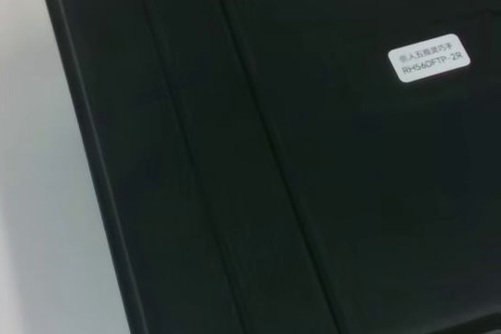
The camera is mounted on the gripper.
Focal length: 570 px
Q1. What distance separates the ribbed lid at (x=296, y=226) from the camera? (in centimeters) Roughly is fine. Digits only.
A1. 20

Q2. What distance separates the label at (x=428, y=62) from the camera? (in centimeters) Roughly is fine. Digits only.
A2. 21

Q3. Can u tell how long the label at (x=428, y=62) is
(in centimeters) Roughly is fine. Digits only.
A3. 3

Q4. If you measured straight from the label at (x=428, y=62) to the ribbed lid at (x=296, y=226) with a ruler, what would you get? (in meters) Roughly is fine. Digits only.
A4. 0.08

